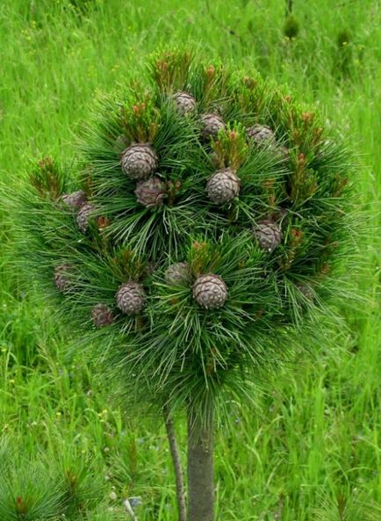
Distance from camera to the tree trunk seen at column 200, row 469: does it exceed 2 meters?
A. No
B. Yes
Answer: B.
